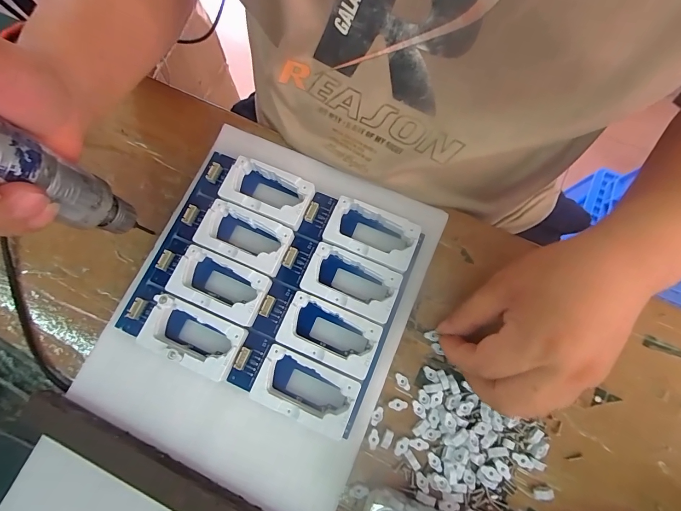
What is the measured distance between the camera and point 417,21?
0.688 ft

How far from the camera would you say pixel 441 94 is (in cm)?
23.3

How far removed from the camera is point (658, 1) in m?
0.154

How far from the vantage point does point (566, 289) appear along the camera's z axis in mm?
201

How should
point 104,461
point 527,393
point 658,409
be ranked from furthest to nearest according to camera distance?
point 658,409 > point 104,461 > point 527,393

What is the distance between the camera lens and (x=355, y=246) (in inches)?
10.34

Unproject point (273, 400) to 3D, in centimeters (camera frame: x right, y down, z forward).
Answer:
(-4.6, 9.8, 23.3)

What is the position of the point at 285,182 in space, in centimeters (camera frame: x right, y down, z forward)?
(-4.5, -6.0, 27.7)

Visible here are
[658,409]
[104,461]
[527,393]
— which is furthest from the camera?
[658,409]

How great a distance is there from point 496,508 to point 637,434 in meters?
0.117

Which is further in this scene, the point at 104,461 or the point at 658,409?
the point at 658,409

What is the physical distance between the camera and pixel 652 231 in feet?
0.696

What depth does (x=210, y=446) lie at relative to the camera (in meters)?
0.242

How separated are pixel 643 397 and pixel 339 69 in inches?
13.02

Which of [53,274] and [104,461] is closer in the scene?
[104,461]

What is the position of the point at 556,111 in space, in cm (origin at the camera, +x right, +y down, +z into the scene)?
(12.6, -8.5, 20.6)

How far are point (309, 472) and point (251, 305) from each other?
0.120 metres

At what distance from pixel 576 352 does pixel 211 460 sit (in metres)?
0.240

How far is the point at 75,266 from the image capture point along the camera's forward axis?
278 millimetres

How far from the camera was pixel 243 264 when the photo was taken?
256 mm

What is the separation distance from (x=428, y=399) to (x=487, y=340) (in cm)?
7.3

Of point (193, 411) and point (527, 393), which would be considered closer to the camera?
point (527, 393)

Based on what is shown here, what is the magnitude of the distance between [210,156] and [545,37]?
0.809 feet
